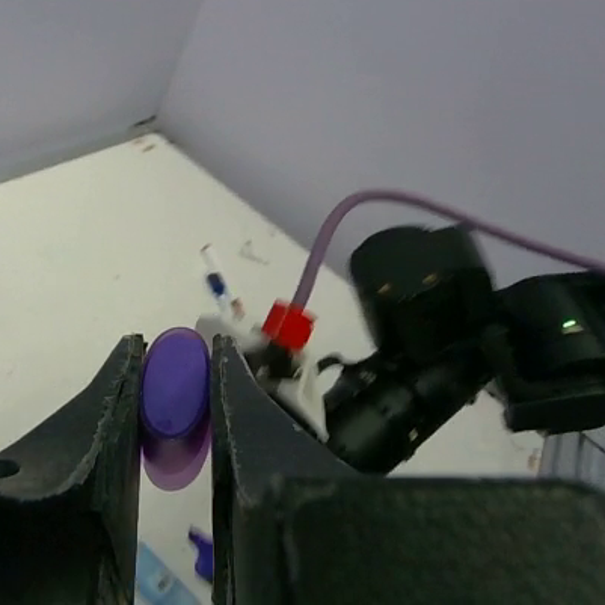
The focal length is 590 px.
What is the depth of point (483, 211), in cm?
75.4
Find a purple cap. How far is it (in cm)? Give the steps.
Location: (174, 405)
Opposite edges: (175, 329), (175, 489)
Apparent span = 489 - 329 = 160 px
Actual span ≈ 3.3 cm
Depth = focal length × actual span / apparent span = 590 × 3.3 / 160 = 12.2 cm
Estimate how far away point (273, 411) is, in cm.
9.6
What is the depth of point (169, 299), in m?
0.67
